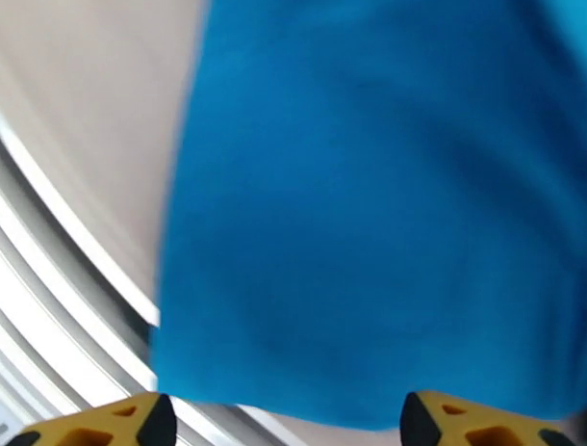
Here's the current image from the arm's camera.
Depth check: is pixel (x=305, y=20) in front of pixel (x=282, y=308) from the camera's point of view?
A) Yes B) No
A
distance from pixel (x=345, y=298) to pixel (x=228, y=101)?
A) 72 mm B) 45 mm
A
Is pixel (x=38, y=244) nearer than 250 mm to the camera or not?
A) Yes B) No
A
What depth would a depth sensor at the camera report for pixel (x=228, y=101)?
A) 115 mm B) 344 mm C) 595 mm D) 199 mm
A
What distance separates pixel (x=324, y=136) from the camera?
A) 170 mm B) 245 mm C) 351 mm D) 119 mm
D
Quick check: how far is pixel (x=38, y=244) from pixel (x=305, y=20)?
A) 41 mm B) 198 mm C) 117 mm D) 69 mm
C
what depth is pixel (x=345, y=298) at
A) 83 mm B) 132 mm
B
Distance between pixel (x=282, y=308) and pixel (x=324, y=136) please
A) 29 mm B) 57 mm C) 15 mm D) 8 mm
B
